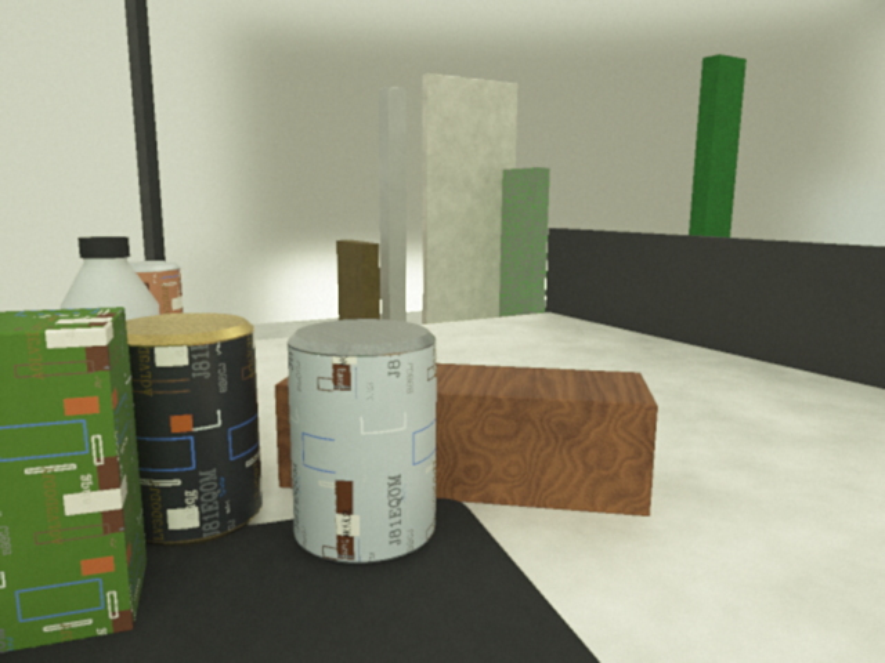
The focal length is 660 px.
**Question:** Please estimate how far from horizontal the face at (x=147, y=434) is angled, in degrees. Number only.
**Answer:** 90

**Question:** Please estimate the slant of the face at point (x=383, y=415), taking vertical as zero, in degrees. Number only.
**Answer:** 0

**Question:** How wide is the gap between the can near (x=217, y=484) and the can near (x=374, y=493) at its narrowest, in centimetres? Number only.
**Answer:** 2.5

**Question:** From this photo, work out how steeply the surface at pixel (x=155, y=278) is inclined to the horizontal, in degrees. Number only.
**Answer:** 89

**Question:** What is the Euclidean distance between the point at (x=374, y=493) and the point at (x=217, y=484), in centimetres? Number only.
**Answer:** 8.6

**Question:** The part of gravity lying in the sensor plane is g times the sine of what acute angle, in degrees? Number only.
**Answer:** 79

